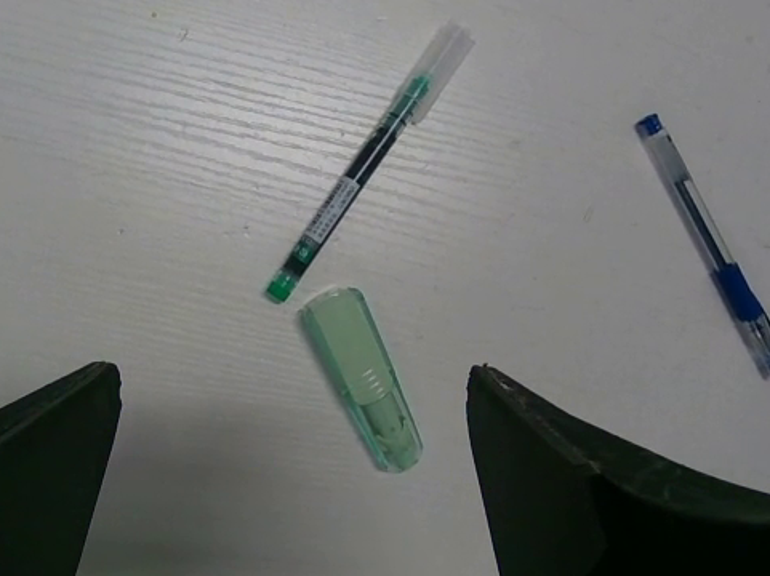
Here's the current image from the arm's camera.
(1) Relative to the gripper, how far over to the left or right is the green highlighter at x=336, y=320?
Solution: Right: 0.6 in
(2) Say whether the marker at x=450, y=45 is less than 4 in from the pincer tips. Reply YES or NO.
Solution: NO
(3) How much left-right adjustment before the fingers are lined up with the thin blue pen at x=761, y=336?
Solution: Right: 9.0 in
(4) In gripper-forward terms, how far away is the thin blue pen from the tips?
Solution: ~4.1 in
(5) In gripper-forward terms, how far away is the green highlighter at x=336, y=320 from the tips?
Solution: ~3.1 in
